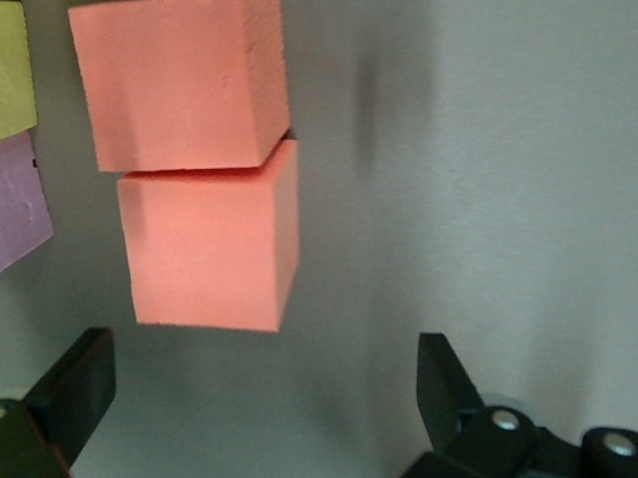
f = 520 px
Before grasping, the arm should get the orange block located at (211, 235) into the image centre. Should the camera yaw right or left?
left
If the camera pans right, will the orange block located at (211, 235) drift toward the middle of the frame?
no
